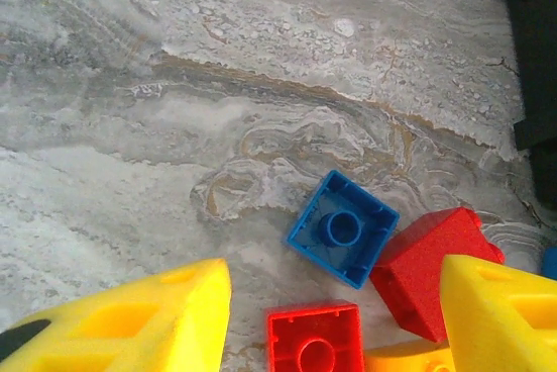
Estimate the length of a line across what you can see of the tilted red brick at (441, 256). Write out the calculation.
True size: about 5.3 cm
Endpoints: (395, 319), (475, 212)
Size in pixels = sqrt((475 - 395)^2 + (319 - 212)^2) = 134 px
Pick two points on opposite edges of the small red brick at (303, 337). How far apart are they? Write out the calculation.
True size: about 3.3 cm
Endpoints: (266, 337), (361, 337)
Size in pixels = 361 - 266 = 95 px
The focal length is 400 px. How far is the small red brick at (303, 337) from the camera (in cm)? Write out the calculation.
Distance = focal length * true size / size in pixels = 400 * 3.3 / 95 = 13.9 cm
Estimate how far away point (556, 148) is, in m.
0.18
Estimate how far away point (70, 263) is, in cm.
14.1
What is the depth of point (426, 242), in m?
0.14
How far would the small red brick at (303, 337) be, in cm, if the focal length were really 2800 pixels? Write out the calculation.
Distance = focal length * true size / size in pixels = 2800 * 3.3 / 95 = 97.3 cm
